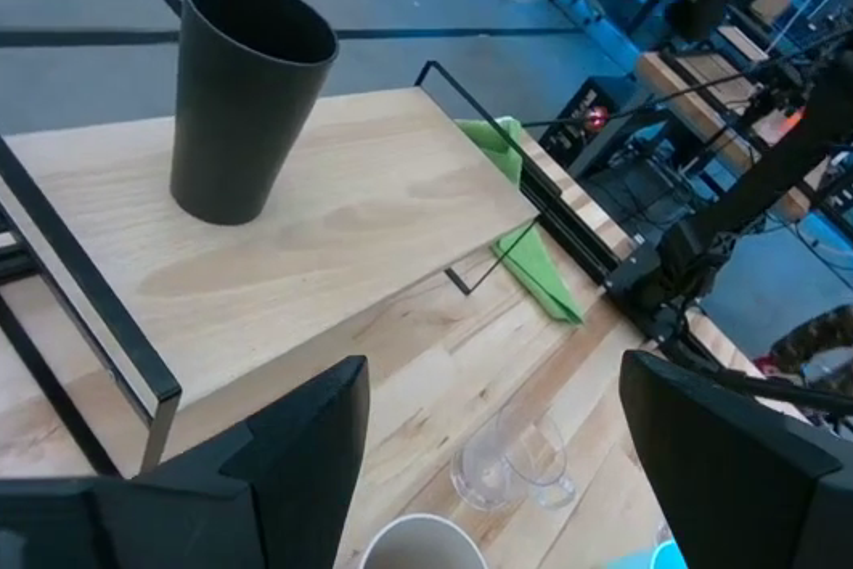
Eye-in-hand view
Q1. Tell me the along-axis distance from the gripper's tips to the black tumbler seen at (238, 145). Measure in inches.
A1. 7.7 inches

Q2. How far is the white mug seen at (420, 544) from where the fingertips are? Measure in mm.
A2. 265 millimetres

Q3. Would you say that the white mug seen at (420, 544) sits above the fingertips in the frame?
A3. No

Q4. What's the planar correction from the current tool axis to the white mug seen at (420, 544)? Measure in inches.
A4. Left by 1.0 inches; down by 8.3 inches

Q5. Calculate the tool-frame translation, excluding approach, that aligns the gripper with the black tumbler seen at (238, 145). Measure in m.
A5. Left by 0.123 metres; up by 0.030 metres

